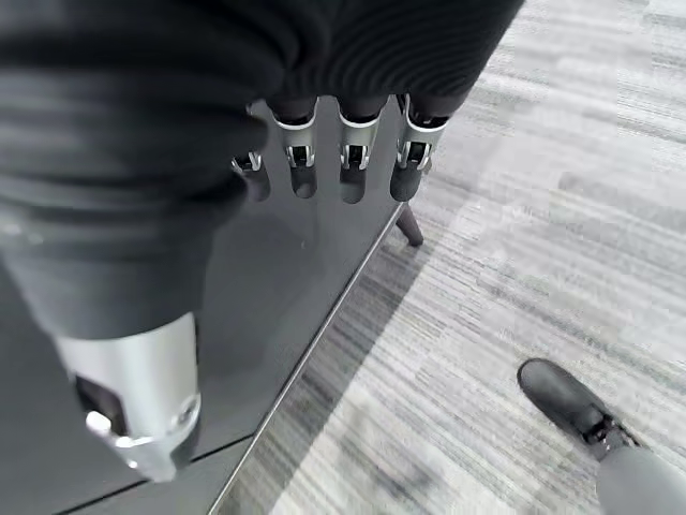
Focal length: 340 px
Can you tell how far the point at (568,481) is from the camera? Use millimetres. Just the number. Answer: 465
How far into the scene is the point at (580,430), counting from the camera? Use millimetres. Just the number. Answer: 461
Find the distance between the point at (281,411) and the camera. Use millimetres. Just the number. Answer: 649
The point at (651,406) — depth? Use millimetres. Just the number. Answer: 449
